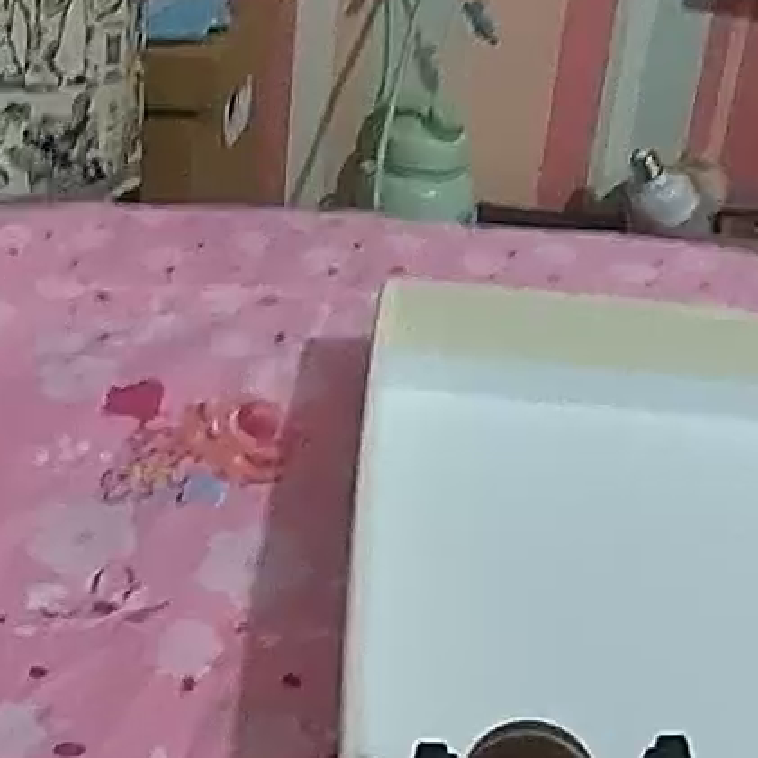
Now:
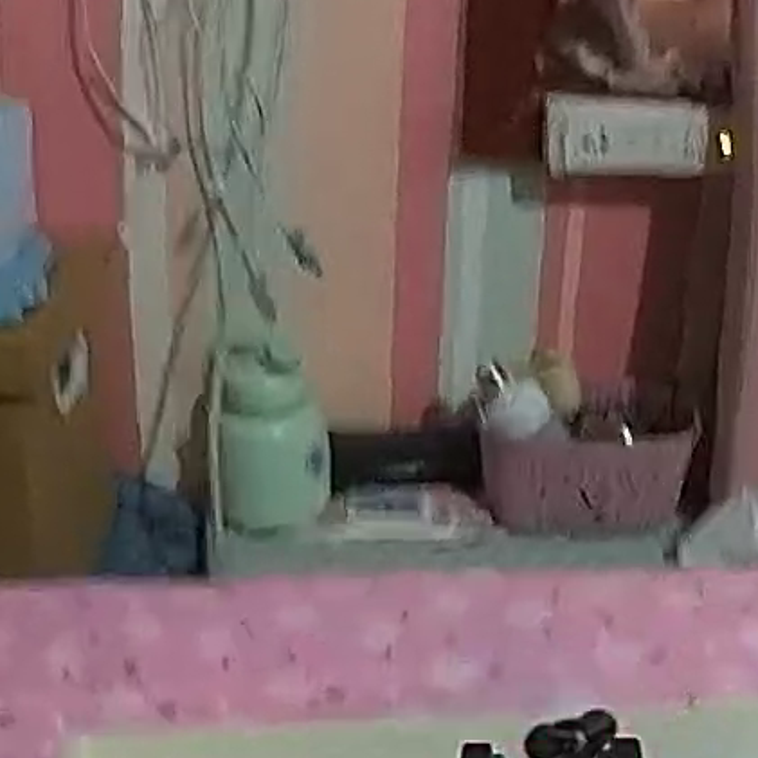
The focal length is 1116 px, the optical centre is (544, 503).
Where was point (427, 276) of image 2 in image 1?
[590, 64]
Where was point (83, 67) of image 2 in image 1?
out of view
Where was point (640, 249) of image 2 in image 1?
out of view
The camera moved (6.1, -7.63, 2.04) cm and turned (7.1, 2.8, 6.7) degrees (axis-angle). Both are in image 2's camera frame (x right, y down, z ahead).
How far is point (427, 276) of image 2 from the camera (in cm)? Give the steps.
Same point in image 1: (590, 64)
Lens distortion: too large to triangulate
Depth ~ 100.0 cm
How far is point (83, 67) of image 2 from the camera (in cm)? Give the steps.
Same point in image 1: out of view, so can't triangulate
Depth ~ 84.1 cm
